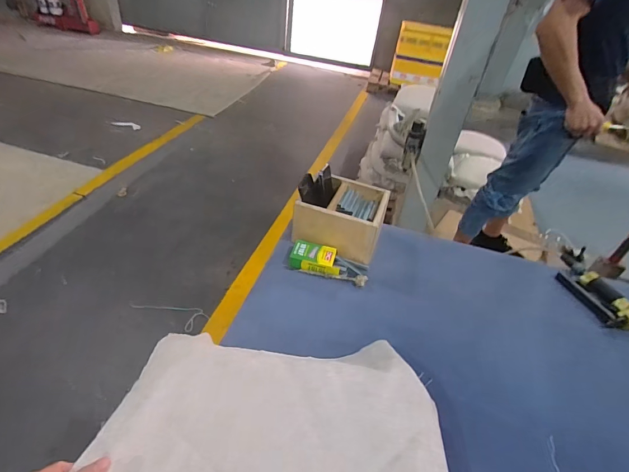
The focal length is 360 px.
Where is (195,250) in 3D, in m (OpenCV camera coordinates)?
(-0.668, 0.080, 2.039)

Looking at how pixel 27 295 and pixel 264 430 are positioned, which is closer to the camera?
pixel 264 430

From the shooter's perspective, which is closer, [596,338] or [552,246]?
[596,338]

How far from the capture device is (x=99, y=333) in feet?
5.725

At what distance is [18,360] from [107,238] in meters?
0.669

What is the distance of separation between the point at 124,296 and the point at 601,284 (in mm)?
1909

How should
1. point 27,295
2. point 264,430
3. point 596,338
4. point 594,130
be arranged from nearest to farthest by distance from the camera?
point 264,430, point 596,338, point 594,130, point 27,295

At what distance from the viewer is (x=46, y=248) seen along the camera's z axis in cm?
184.7

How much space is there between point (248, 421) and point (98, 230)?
5.979 ft

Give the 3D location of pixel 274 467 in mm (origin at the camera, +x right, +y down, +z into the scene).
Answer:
(-57, 328, 514)

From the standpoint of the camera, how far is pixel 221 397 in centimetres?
57.9

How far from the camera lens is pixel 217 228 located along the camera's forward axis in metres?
2.169

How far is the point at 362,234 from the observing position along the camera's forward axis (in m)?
0.913

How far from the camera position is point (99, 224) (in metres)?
2.033

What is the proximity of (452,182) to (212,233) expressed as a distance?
1546 mm

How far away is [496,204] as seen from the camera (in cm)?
139.3

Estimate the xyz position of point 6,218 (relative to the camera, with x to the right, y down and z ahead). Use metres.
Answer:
(-1.776, -0.102, 2.095)

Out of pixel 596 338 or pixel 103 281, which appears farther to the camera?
pixel 103 281

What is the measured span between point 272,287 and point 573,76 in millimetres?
1013

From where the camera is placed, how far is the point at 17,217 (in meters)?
2.117

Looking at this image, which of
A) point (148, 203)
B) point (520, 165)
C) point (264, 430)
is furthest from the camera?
point (148, 203)

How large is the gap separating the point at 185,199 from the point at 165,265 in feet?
1.814

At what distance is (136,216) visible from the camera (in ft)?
7.028
